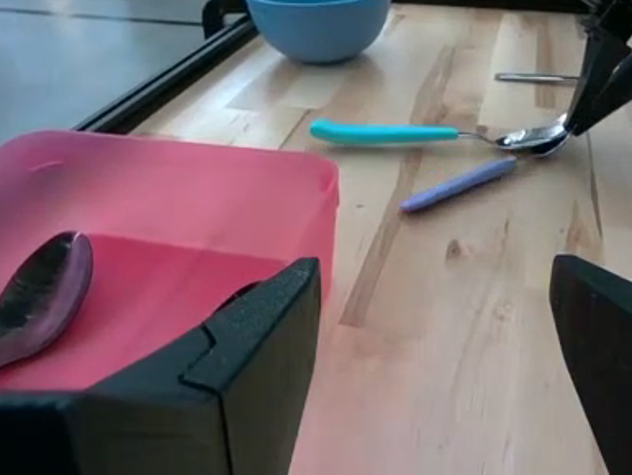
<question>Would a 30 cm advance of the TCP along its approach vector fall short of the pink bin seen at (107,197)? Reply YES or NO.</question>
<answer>NO</answer>
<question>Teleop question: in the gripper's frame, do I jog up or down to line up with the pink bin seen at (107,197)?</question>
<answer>down</answer>
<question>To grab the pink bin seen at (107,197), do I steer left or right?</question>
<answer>left</answer>
